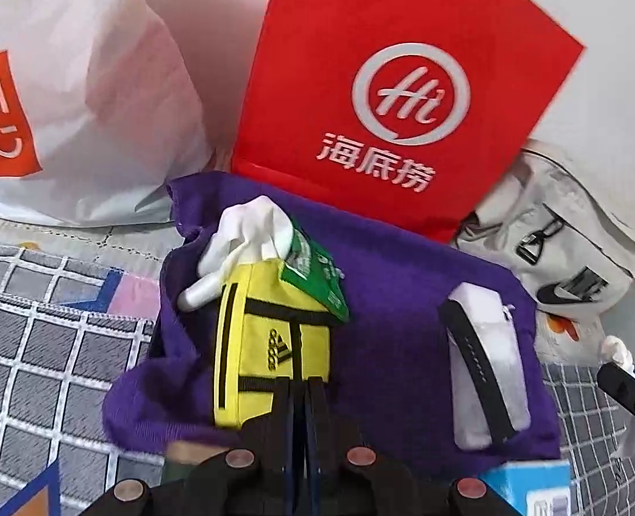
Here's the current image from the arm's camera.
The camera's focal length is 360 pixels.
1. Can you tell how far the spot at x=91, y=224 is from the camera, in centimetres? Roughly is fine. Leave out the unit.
23
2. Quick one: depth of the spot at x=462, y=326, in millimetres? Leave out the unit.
283
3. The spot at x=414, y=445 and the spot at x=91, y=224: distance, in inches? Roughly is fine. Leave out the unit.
12
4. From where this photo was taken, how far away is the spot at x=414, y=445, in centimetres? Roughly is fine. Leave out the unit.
23
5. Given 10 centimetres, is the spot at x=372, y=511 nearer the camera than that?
Yep.
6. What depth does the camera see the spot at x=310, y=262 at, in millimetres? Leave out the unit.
241
